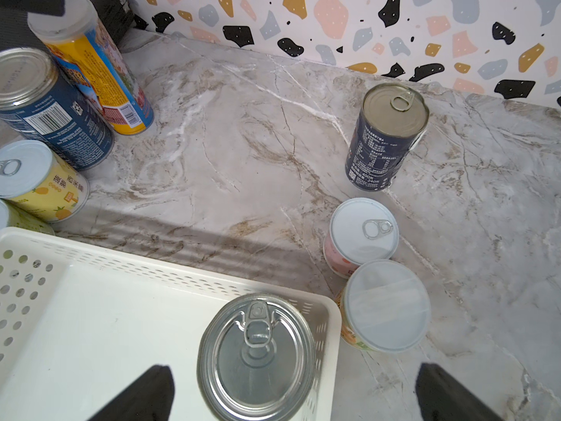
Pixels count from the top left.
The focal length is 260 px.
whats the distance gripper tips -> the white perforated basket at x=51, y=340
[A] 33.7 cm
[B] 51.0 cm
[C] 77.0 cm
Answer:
A
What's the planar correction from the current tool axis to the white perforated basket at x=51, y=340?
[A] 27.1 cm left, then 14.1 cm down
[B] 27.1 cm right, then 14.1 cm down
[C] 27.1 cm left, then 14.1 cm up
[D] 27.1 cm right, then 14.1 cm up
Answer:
A
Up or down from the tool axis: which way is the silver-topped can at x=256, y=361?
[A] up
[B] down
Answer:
B
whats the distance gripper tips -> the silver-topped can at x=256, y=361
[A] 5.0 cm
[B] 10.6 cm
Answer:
B
